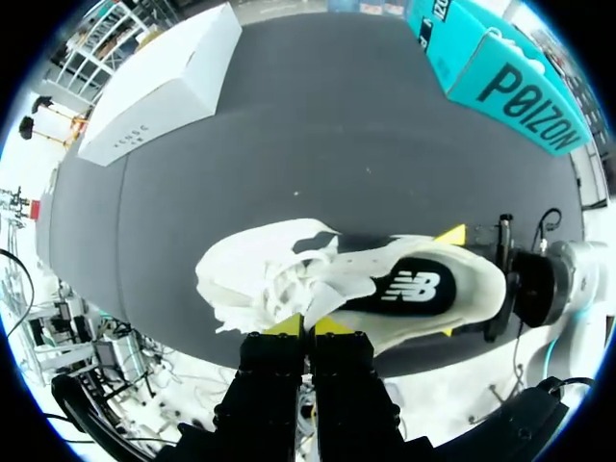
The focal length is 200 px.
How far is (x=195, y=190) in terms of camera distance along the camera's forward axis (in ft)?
0.81

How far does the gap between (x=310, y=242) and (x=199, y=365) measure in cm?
141.8

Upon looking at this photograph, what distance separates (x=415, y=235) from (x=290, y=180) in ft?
0.53

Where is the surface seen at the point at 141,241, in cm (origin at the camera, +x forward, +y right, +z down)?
(25.9, -28.2, 0.8)

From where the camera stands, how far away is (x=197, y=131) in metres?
0.25

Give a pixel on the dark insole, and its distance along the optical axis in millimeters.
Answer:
(404, 290), 179 millimeters

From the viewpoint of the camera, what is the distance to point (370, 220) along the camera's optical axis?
8.66 inches

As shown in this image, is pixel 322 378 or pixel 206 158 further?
pixel 206 158

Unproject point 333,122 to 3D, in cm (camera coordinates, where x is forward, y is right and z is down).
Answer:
(22.8, 3.1, -14.4)

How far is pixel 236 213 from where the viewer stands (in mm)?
238

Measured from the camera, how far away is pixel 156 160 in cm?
26.1

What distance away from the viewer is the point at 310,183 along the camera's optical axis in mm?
229

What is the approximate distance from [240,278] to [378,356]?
0.19 metres

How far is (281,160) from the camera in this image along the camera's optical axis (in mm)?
234

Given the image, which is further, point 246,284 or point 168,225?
point 168,225

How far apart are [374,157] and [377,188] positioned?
3.9cm

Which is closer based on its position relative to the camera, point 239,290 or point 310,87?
point 239,290

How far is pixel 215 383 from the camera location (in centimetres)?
102.5

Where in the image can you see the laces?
(288, 287)

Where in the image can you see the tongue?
[332, 283]
